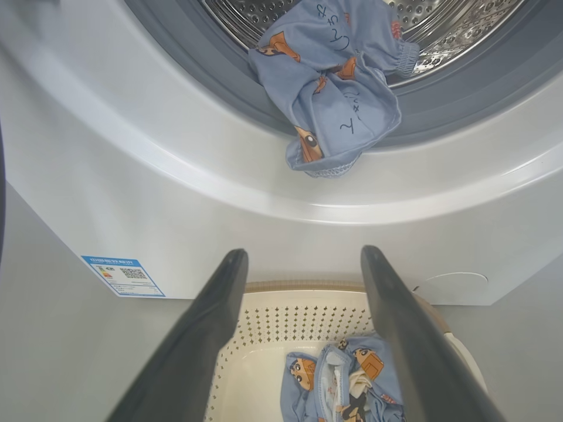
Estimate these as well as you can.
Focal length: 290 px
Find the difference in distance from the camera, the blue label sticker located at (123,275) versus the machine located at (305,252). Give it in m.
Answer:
0.056
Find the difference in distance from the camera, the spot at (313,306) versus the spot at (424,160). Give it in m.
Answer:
0.122
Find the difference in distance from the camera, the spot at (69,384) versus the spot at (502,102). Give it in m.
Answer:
0.205
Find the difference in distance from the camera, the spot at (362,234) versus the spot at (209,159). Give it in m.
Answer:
0.043
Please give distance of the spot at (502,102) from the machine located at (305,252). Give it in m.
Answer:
0.232
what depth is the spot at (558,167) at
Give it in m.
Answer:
0.213
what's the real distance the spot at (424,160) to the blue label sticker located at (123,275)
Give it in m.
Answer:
0.378
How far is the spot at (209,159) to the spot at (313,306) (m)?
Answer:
0.225
